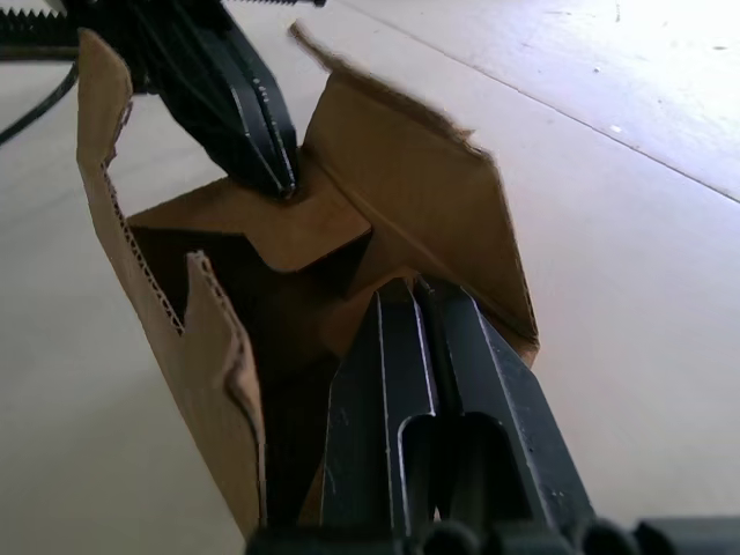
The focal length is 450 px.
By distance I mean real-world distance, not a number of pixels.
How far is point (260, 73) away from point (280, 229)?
5.0 cm

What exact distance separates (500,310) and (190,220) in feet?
0.320

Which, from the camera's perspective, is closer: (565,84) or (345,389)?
(345,389)

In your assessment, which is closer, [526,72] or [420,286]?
[420,286]

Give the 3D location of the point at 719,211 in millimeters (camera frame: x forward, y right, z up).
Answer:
(225, 176, 33)

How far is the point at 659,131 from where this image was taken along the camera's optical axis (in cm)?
26.9

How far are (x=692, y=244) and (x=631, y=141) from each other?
0.083 metres

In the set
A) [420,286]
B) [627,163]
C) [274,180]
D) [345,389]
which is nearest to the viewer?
[345,389]

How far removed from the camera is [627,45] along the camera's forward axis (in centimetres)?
33.7

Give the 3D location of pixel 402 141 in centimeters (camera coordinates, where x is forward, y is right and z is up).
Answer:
(11.1, 0.8, 3.3)

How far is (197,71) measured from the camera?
5.18 inches

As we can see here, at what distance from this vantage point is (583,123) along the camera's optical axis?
0.278 meters

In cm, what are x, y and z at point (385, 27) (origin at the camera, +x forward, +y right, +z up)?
(37.4, 1.2, 20.7)

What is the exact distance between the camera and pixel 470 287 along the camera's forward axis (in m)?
0.101

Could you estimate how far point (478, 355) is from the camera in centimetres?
6.7

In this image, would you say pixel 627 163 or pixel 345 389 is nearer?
pixel 345 389

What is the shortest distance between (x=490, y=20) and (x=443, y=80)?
107 millimetres

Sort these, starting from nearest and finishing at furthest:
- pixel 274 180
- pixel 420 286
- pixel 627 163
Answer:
pixel 420 286, pixel 274 180, pixel 627 163

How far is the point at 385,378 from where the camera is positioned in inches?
2.51

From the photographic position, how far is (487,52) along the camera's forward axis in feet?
1.121

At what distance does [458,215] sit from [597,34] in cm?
34.7

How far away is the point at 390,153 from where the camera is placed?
0.383ft

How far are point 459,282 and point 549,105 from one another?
0.240 m
